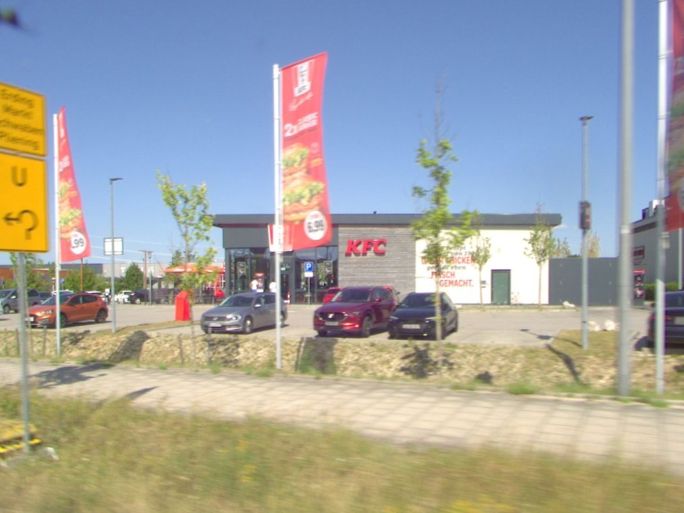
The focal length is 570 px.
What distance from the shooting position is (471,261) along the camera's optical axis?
1543 inches

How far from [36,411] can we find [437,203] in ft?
28.8

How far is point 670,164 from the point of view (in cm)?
986

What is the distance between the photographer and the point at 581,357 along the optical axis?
1448 cm

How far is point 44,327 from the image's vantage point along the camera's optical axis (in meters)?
24.7

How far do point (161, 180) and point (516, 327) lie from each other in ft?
47.2

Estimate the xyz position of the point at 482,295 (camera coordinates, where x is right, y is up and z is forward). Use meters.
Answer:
(9.45, -2.56, 38.87)

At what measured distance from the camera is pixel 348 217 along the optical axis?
133 ft

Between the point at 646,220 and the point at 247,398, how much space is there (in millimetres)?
54804

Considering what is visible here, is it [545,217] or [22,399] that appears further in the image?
[545,217]

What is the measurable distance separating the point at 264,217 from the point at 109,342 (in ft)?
72.4

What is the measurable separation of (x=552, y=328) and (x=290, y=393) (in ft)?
54.6

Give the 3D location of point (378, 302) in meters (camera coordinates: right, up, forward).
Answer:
(1.28, -1.58, 20.00)

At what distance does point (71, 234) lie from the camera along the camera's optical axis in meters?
15.7

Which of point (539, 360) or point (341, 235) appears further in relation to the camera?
point (341, 235)

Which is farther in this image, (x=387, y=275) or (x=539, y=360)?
(x=387, y=275)

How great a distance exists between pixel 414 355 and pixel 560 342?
419 centimetres

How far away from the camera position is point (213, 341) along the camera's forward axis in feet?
63.6

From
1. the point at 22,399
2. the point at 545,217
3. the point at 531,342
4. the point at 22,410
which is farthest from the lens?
the point at 545,217

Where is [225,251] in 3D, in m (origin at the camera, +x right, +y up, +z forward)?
(-8.75, 0.34, 42.44)

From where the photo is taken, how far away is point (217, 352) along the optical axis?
60.1 feet

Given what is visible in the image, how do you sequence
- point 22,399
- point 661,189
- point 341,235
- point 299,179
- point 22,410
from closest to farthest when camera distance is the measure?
point 22,410
point 22,399
point 661,189
point 299,179
point 341,235

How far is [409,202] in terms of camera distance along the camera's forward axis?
1242 cm
